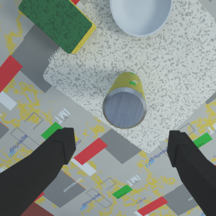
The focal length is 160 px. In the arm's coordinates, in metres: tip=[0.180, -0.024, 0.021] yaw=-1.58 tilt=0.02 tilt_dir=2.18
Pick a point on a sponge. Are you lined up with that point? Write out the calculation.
Sponge: pixel (59, 22)
Where the gripper would land: (125, 106)
Error right in the image: about -0.106 m
Error up in the image: about 0.097 m
Image right, in the arm's axes = (cos(yaw), sin(yaw)) = (cos(-1.58), sin(-1.58)) = (-0.009, -1.000)
Image up, in the arm's axes = (-sin(yaw), cos(yaw)) = (1.000, -0.009)
Move = error right * image right + error up * image up = -0.106 * (-0.009, -1.000) + 0.097 * (1.000, -0.009) = (0.098, 0.105) m
Goal = tip + move = (0.180, -0.024) + (0.098, 0.105) = (0.278, 0.081) m
Distance to move = sqrt(0.098^2 + 0.105^2) = 0.144 m
Lined up (within 0.02 m)? 0.144 >= 0.02, so no
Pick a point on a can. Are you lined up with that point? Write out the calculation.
Can: pixel (125, 102)
Where the gripper would land: (125, 106)
Error right in the image: about 0.000 m
Error up in the image: about 0.005 m
Image right, in the arm's axes = (cos(yaw), sin(yaw)) = (cos(-1.58), sin(-1.58)) = (-0.009, -1.000)
Image up, in the arm's axes = (-sin(yaw), cos(yaw)) = (1.000, -0.009)
Move = error right * image right + error up * image up = 0.000 * (-0.009, -1.000) + 0.005 * (1.000, -0.009) = (0.005, 0.000) m
Goal = tip + move = (0.180, -0.024) + (0.005, 0.000) = (0.185, -0.024) m
Distance to move = sqrt(0.005^2 + 0.000^2) = 0.005 m
Lined up (within 0.02 m)? 0.005 < 0.02, so yes
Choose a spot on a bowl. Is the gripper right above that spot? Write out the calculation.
Bowl: pixel (141, 15)
Where the gripper would land: (125, 106)
Error right in the image: about 0.018 m
Error up in the image: about 0.114 m
Image right, in the arm's axes = (cos(yaw), sin(yaw)) = (cos(-1.58), sin(-1.58)) = (-0.009, -1.000)
Image up, in the arm's axes = (-sin(yaw), cos(yaw)) = (1.000, -0.009)
Move = error right * image right + error up * image up = 0.018 * (-0.009, -1.000) + 0.114 * (1.000, -0.009) = (0.114, -0.019) m
Goal = tip + move = (0.180, -0.024) + (0.114, -0.019) = (0.294, -0.043) m
Distance to move = sqrt(0.114^2 + (-0.019)^2) = 0.116 m
Lined up (within 0.02 m)? 0.116 >= 0.02, so no
